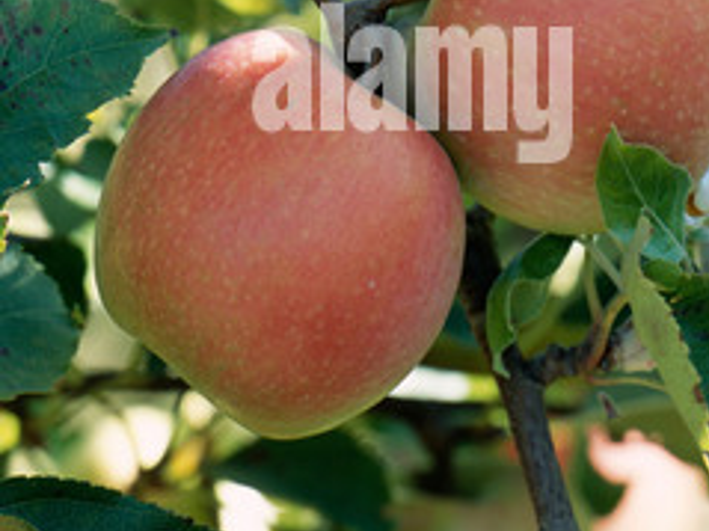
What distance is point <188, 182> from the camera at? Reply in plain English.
517 mm or so.
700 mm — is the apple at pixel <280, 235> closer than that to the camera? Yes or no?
Yes.
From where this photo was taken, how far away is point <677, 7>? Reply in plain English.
524 mm, roughly.
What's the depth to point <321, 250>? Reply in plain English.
511 mm from the camera.
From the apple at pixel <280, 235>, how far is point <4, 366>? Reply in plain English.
Looks like 74 mm.
